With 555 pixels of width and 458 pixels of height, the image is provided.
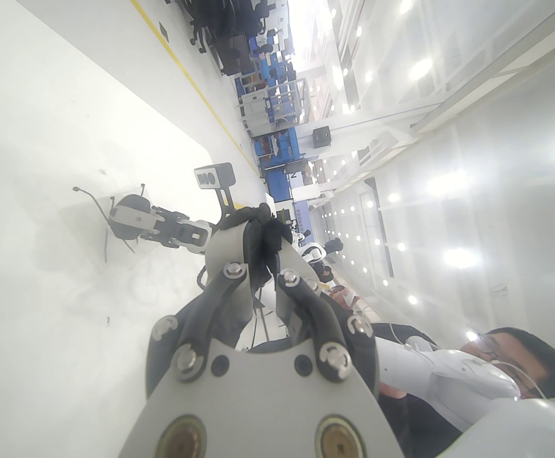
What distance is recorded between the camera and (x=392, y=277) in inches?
215.39

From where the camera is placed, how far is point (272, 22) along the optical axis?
351.2 centimetres

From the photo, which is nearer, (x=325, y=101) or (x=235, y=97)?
(x=235, y=97)

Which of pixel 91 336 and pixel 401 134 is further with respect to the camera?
pixel 401 134

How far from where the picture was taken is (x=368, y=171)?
19.395 ft

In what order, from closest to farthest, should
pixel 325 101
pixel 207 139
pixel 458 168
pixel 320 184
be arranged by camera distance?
1. pixel 207 139
2. pixel 458 168
3. pixel 325 101
4. pixel 320 184

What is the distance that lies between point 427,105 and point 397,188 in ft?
6.063

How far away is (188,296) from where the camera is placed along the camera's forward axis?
1.415 ft

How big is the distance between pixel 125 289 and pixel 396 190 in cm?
617.9

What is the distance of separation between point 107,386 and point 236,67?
16.432 feet

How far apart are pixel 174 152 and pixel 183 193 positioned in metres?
0.110

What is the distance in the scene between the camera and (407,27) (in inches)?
147.57

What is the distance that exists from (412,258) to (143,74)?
19.651 feet

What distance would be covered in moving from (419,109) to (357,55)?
6.662ft

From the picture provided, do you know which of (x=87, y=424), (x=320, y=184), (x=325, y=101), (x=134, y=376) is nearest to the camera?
(x=87, y=424)

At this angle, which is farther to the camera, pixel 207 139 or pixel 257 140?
pixel 257 140

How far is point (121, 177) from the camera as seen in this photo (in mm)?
321

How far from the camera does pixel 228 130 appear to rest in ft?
11.543

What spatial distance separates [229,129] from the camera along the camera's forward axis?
358.4 centimetres

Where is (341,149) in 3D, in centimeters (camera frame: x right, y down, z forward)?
(200.4, -211.2, 521.7)

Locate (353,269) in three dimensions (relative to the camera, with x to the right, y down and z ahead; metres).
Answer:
(2.924, 1.419, 6.539)

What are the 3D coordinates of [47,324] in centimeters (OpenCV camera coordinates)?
(-21.9, 9.7, 19.3)

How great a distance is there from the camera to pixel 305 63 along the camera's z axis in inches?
202.26
